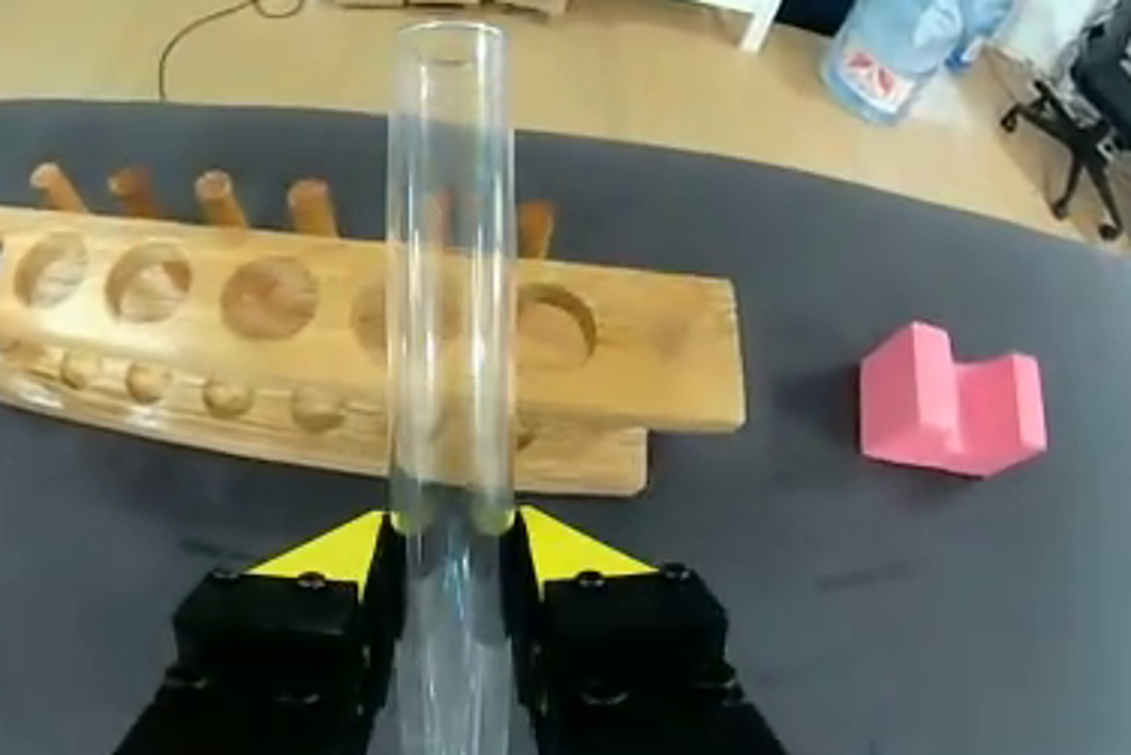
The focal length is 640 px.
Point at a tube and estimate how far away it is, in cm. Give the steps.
Position in the image: (449, 142)
Edge pixels: (389, 484), (509, 484)
Apparent size = 509 - 389 = 120 px
Real size: about 2.0 cm
Distance = focal length * real size / apparent size = 640 * 2.0 / 120 = 10.7 cm
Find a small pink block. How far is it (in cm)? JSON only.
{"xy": [946, 413], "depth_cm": 17.9}
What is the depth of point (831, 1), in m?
1.43
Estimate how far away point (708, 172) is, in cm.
26.9
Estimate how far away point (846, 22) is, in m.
1.32
